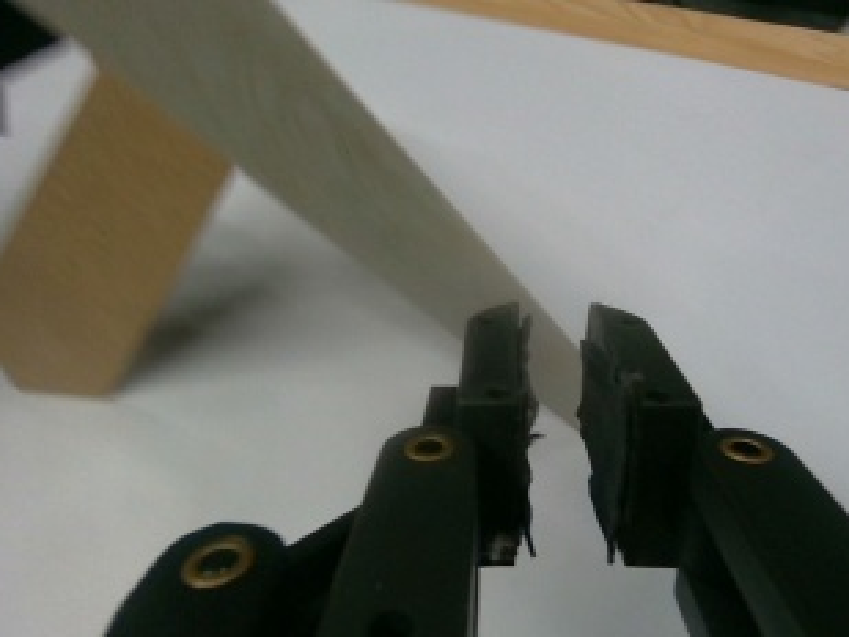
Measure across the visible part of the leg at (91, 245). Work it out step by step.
Physical size ≈ 6.0 cm
Edge pixels: (26, 210), (171, 288)
Size in the image = √((171 - 26)² + (288 - 210)²) = 165 px
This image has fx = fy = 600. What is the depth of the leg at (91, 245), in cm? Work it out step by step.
Depth = focal length × physical size / size in the image = 600 × 6.0 / 165 = 21.8 cm
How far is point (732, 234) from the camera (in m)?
0.258
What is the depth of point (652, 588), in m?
0.176
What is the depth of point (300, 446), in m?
0.223
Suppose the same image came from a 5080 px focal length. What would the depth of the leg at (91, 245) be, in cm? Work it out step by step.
Depth = focal length × physical size / size in the image = 5080 × 6.0 / 165 = 184.7 cm
